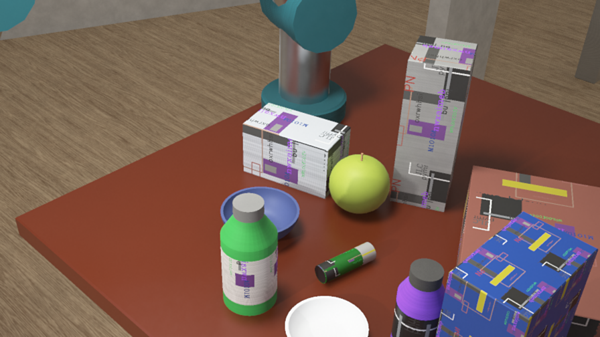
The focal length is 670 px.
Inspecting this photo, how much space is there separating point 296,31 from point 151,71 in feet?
6.958

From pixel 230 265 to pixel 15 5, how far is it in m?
0.369

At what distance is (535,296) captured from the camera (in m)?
0.451

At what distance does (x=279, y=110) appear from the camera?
2.895 ft

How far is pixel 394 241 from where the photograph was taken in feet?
2.572

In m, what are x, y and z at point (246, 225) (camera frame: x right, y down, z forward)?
(-0.051, 0.054, 0.633)

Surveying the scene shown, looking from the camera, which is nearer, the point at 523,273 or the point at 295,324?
the point at 523,273

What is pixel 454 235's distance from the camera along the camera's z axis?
79.6 centimetres

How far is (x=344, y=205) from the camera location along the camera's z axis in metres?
0.801

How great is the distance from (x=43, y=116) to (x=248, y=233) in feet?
7.037

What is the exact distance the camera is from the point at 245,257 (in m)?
0.638

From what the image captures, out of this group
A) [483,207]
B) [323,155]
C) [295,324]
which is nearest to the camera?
[295,324]

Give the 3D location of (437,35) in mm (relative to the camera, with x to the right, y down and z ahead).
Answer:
(506, -491, 2471)

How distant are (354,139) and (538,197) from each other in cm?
29.2

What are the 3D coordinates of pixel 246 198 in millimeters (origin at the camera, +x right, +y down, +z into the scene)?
(-51, 29, 640)

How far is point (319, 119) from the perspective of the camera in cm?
86.6

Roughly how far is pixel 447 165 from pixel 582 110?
2.157 meters

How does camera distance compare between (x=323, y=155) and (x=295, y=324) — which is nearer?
(x=295, y=324)

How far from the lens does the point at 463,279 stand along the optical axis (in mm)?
463

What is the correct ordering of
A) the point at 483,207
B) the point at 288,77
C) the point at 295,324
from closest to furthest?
the point at 295,324 → the point at 483,207 → the point at 288,77

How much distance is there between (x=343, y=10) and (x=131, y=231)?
0.400 m

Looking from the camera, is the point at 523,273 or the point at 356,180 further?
the point at 356,180

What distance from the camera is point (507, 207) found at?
74.4 centimetres
